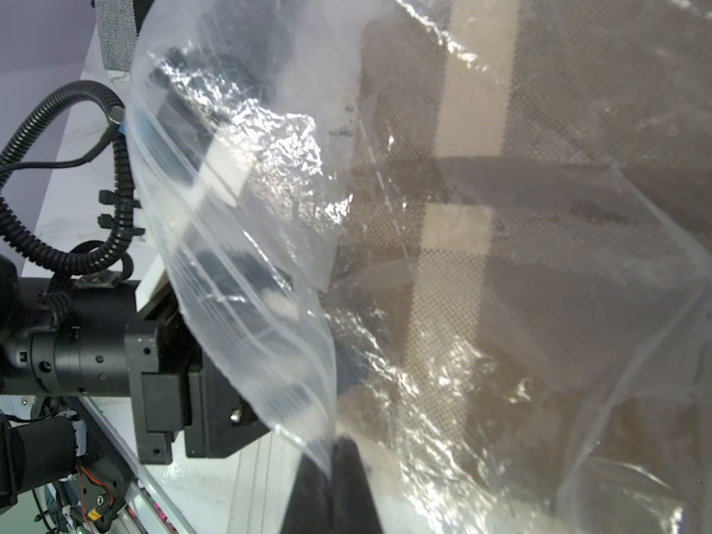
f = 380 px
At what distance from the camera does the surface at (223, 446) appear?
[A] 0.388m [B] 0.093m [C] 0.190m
[C] 0.190m
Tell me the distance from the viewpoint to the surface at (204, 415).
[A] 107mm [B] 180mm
[B] 180mm
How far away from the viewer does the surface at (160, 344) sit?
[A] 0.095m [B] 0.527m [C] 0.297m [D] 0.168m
[D] 0.168m
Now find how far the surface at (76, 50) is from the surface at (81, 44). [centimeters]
1.1cm
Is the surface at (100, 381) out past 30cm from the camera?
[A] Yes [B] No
[B] No
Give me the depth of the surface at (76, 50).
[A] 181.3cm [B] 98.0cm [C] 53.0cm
[C] 53.0cm
